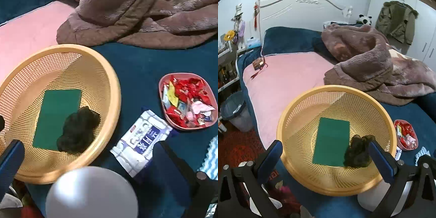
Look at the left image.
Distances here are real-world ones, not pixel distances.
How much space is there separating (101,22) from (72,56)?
7.26 inches

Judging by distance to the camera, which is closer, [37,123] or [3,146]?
[3,146]

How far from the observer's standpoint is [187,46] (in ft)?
1.282

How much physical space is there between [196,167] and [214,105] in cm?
14.0

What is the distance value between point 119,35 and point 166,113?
270mm

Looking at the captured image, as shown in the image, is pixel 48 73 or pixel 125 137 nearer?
pixel 125 137

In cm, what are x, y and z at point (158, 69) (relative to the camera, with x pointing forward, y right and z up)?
(37.3, 13.1, 10.0)

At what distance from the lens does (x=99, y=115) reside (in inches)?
11.82

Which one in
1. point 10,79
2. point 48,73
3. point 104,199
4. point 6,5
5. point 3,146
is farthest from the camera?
point 6,5

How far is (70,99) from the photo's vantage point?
1.129 ft

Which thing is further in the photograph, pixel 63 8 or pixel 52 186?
pixel 63 8

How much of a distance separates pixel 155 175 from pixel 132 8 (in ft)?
1.331

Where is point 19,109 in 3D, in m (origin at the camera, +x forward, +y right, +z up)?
(0.334, -0.220, -0.002)

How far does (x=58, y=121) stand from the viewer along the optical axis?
0.325 meters

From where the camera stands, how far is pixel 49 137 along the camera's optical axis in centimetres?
31.3

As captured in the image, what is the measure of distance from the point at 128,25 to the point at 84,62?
20.2cm

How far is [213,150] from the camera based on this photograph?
238mm

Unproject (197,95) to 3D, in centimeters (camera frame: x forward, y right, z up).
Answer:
(29.9, 19.8, 2.7)

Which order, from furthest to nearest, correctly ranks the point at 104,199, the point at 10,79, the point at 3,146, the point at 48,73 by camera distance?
the point at 48,73 > the point at 10,79 > the point at 3,146 > the point at 104,199

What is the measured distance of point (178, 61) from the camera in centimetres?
38.1

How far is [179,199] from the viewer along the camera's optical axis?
72 mm

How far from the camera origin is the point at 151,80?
358 mm

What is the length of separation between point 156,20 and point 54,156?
0.467 m
